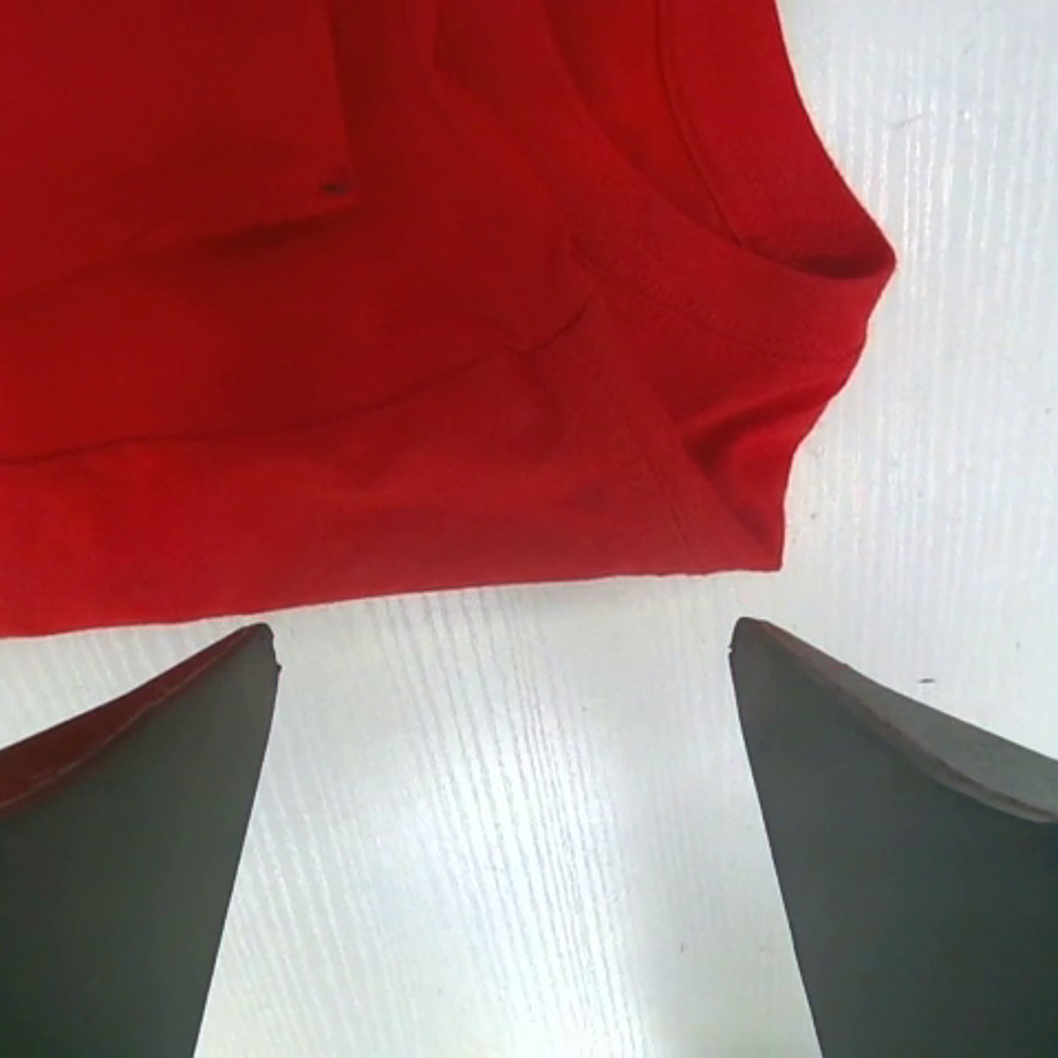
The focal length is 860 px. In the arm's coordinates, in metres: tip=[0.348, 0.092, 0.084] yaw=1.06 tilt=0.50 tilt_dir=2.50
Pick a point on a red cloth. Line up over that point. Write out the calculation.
Red cloth: at (274, 303)
Where the gripper would land: (486, 519)
Offset right in the image: about -0.044 m
Offset up in the image: about 0.051 m
Image right, in the arm's axes = (cos(yaw), sin(yaw)) = (cos(1.06), sin(1.06)) = (0.489, 0.872)
Image up, in the arm's axes = (-sin(yaw), cos(yaw)) = (-0.872, 0.489)
Move = offset right * image right + offset up * image up = -0.044 * (0.489, 0.872) + 0.051 * (-0.872, 0.489) = (-0.066, -0.013) m
Goal = tip + move = (0.348, 0.092) + (-0.066, -0.013) = (0.282, 0.079) m
Length of the move = sqrt((-0.066)^2 + (-0.013)^2) = 0.067 m
Already lined up (within 0.02 m)? 0.067 >= 0.02, so no
